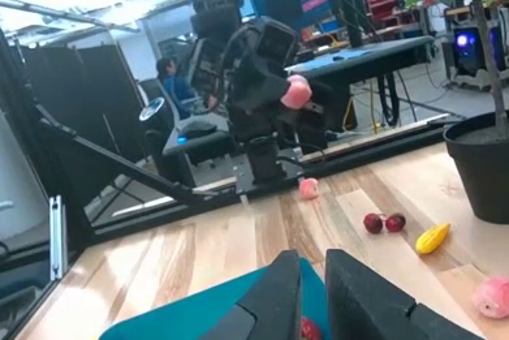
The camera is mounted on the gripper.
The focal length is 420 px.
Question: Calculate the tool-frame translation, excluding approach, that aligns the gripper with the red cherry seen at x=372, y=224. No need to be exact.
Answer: 11 cm to the right, 16 cm down

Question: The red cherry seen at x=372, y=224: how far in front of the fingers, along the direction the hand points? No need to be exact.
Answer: 37 cm

